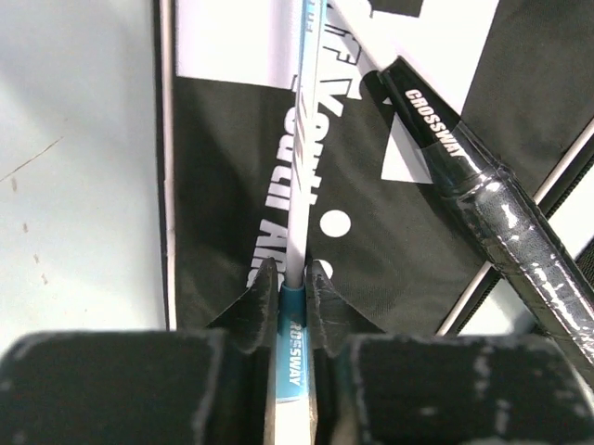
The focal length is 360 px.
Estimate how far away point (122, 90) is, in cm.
13.0
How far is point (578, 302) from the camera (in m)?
0.145
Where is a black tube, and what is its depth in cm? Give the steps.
Position in the image: (481, 190)
Opposite edges: (474, 237), (528, 197)
Size in pixels = √((528 - 474)² + (237 - 197)²) = 67 px
True size ≈ 2.3 cm
Distance = focal length × true size / size in pixels = 360 × 2.3 / 67 = 12.4 cm
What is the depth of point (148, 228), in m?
0.155
